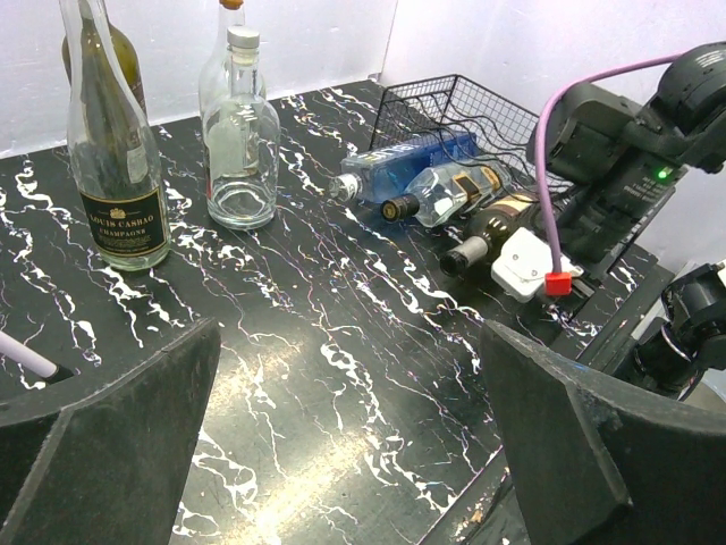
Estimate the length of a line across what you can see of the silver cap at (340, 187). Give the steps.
Real span ≈ 4.3 cm
Edges: (329, 187), (360, 187)
Span in the image = 360 - 329 = 31 px
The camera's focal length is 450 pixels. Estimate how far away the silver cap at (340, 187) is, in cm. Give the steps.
Depth = focal length × real span / span in the image = 450 × 4.3 / 31 = 62.4 cm
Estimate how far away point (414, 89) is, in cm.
99.8
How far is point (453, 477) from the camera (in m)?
0.42
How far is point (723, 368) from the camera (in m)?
0.48
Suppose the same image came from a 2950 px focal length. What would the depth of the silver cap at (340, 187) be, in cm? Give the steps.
Depth = focal length × real span / span in the image = 2950 × 4.3 / 31 = 409.2 cm
